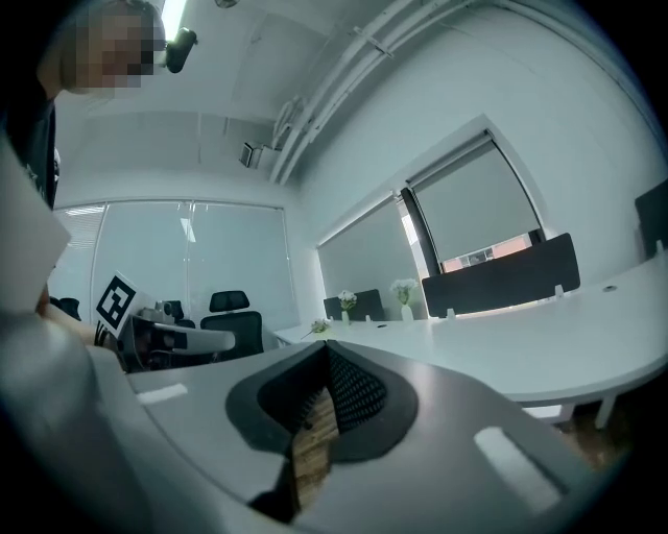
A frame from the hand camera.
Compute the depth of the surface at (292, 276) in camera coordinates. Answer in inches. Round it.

~75 inches

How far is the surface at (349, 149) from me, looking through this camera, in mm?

~1352 millimetres

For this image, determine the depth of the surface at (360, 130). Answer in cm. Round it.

~121 centimetres

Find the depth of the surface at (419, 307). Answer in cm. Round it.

~104 centimetres

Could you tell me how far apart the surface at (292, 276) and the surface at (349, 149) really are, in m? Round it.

~1.55 metres

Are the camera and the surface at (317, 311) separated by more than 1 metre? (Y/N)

Y

